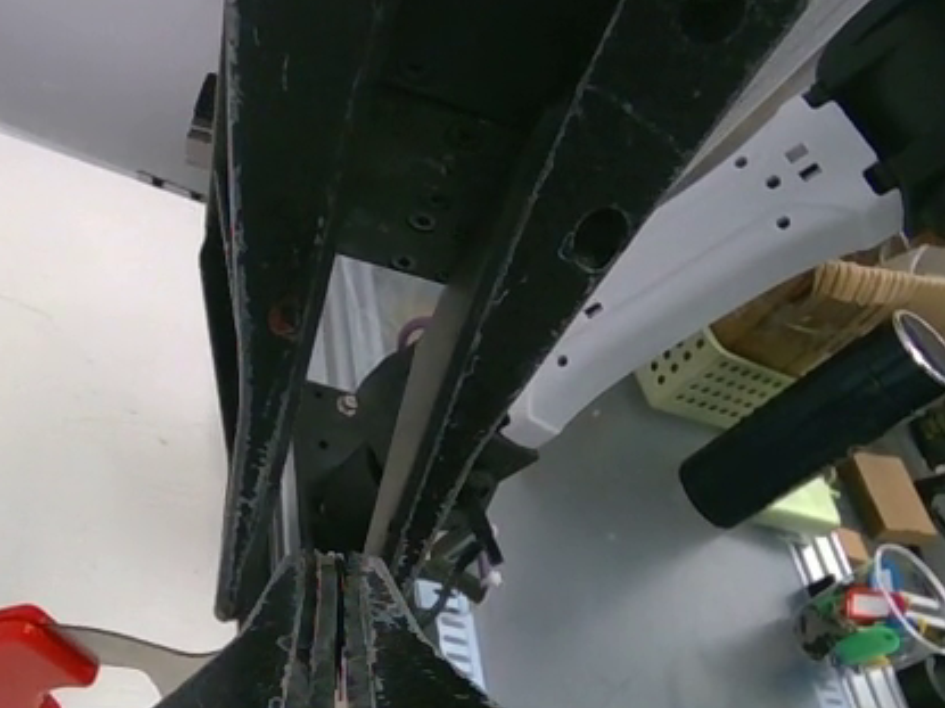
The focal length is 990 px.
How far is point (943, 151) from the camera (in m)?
0.379
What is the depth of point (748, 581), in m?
0.798
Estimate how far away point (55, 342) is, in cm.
55.2
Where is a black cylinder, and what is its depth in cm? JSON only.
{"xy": [891, 372], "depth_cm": 69.3}
